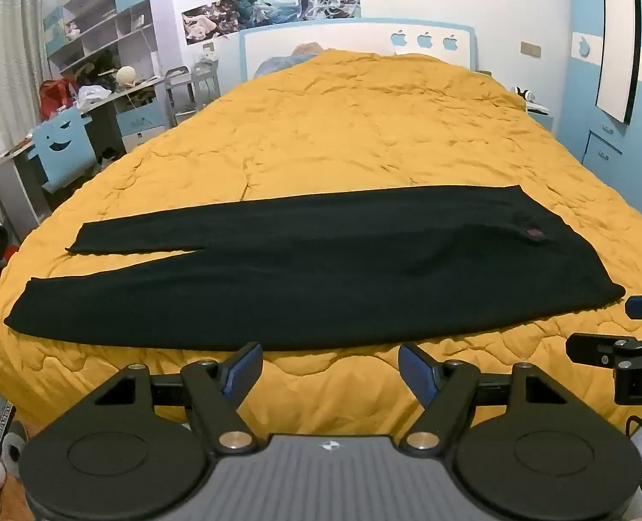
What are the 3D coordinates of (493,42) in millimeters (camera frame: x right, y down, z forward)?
(1155, -1496, 1560)

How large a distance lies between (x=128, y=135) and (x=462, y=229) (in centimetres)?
229.2

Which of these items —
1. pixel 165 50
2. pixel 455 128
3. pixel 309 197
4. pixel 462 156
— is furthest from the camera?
pixel 165 50

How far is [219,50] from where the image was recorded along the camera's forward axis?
6.020 ft

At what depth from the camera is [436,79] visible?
132.5cm

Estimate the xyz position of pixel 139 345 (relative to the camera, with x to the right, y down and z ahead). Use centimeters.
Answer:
(-20.0, 9.1, 30.3)

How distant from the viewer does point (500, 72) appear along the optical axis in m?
1.682

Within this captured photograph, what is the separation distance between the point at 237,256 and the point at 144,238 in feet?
0.714

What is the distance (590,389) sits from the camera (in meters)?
0.240

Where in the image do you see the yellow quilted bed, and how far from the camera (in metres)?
(370, 128), 0.909 metres

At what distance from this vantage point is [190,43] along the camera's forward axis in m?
1.796

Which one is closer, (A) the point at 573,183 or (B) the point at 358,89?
(A) the point at 573,183

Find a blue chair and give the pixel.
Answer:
(64, 149)

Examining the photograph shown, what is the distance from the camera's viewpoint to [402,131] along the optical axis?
870 mm

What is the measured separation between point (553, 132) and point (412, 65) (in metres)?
1.399

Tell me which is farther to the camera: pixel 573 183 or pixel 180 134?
pixel 180 134

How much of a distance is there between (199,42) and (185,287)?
2274mm

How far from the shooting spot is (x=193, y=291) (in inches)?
14.04

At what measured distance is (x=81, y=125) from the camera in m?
1.405
